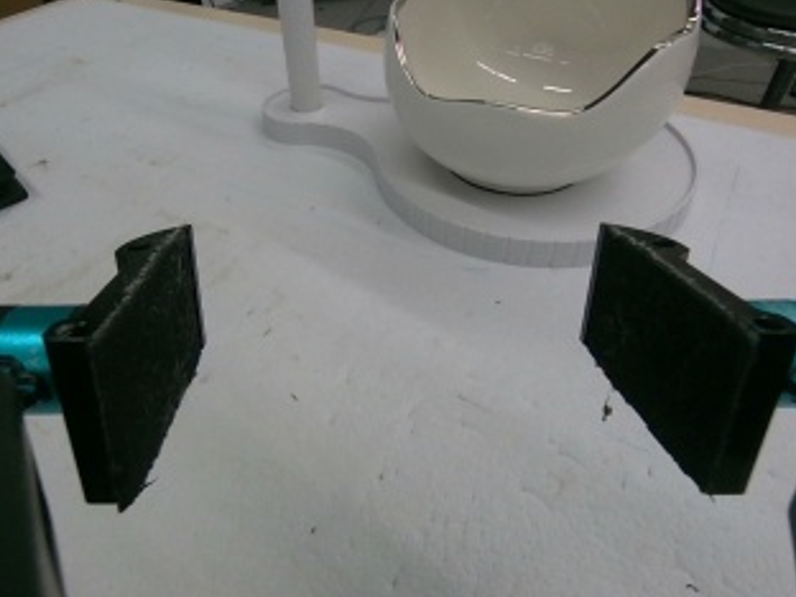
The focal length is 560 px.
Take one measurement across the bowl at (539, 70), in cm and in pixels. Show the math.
Real size ≈ 12.2 cm
Edge pixels: (389, 89), (682, 89)
Size in pixels = 682 - 389 = 293 px
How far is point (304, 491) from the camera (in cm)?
18.3
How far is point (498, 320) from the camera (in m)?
0.231
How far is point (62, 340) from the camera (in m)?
0.071
